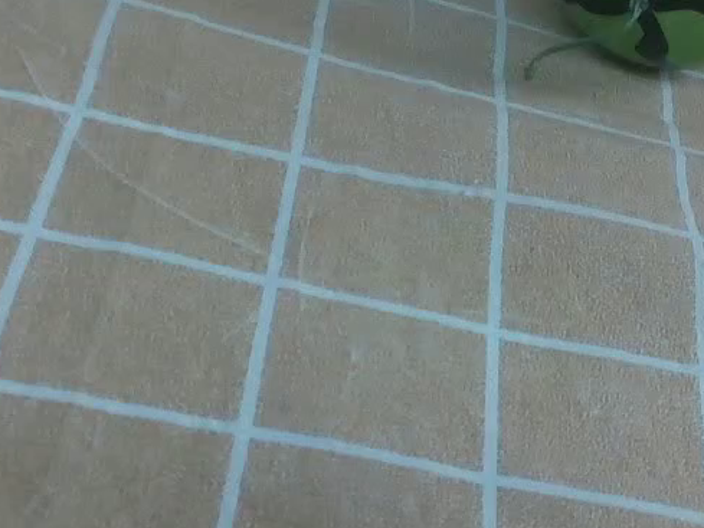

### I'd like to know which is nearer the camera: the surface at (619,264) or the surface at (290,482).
The surface at (290,482), by the look of it.

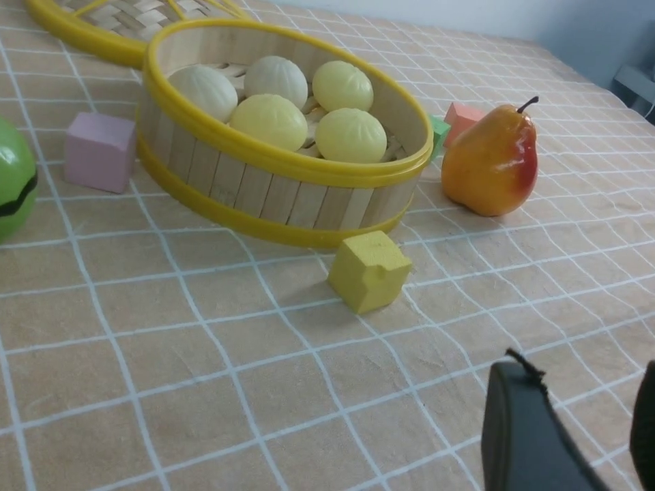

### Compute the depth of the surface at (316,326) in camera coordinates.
It's 363 mm away.

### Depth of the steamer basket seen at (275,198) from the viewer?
401 mm or so.

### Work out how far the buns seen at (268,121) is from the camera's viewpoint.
I'd say 425 mm.

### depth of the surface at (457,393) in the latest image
355 mm or so.

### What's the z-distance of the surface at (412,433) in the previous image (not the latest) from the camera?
It's about 250 mm away.

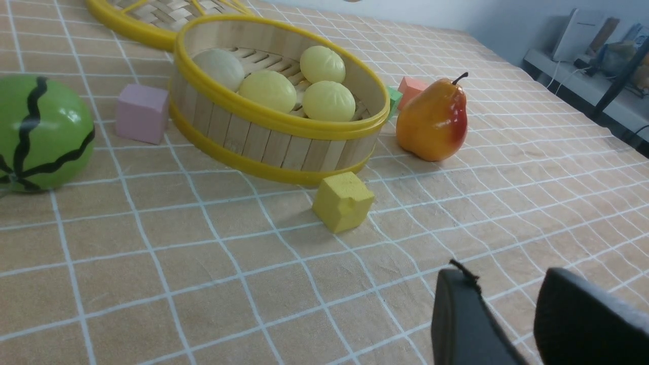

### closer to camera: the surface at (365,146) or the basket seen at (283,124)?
The basket seen at (283,124) is in front.

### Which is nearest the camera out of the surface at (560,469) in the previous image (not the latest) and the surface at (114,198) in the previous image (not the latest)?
I'd say the surface at (560,469) in the previous image (not the latest).

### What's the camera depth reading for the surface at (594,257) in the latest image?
Looks like 494 mm.

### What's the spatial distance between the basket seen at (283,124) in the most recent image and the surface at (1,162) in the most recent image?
That's roughly 195 mm.

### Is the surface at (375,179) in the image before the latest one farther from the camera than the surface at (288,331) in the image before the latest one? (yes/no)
Yes

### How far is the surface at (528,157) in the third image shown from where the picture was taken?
About 651 mm.

